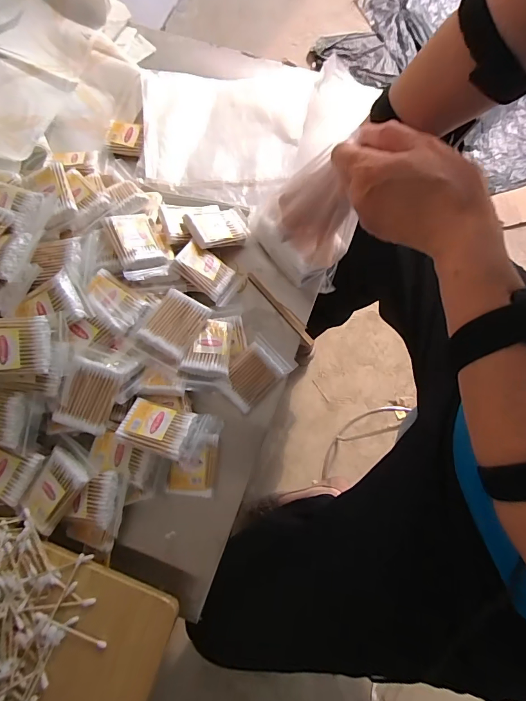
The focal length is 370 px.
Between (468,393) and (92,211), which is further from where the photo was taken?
(92,211)

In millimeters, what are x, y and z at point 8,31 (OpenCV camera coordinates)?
(-389, -487, 570)

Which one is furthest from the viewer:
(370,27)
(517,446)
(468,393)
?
(370,27)

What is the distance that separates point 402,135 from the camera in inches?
9.95

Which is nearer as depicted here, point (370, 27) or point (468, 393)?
point (468, 393)

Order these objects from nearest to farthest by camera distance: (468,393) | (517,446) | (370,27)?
1. (517,446)
2. (468,393)
3. (370,27)

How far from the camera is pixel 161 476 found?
1.365ft

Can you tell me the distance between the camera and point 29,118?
0.53 meters

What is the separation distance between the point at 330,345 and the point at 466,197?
2.350 feet

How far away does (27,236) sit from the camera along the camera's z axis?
39.1 cm

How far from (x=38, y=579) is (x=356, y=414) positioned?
0.69 m

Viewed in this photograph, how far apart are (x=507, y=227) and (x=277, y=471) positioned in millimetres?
891

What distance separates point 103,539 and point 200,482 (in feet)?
0.37

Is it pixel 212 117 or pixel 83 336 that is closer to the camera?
pixel 83 336

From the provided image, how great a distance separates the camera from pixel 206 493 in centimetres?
42.2

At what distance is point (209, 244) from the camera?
474 millimetres

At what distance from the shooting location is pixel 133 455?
0.41 meters

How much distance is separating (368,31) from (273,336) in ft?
4.09

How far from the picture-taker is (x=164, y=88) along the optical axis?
555mm

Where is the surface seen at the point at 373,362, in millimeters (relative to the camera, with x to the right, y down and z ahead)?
(273, 29, 923)

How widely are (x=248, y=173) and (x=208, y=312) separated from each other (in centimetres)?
24.0

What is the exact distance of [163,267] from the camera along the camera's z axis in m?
0.45

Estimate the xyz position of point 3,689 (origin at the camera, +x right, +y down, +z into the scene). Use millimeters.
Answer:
(-225, 294, 324)
